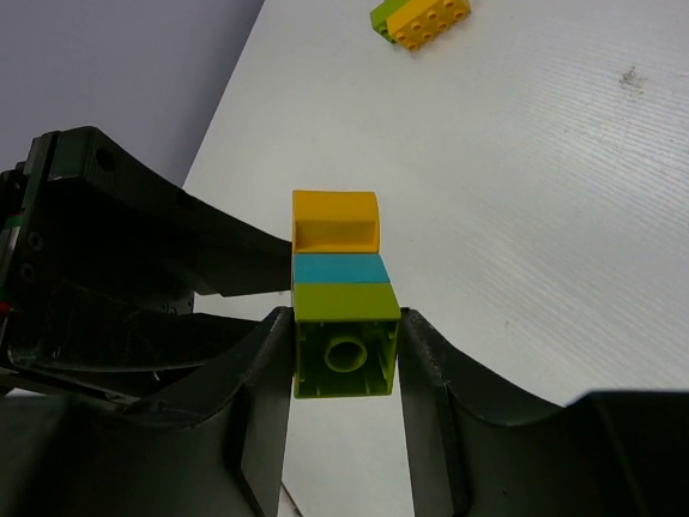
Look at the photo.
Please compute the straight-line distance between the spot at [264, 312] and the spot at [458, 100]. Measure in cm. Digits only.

29.4

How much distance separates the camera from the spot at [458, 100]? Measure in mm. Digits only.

385

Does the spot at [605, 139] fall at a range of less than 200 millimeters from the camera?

No.

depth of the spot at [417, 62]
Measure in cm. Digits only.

42.0

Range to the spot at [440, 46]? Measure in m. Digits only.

0.406

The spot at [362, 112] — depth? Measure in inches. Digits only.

18.1

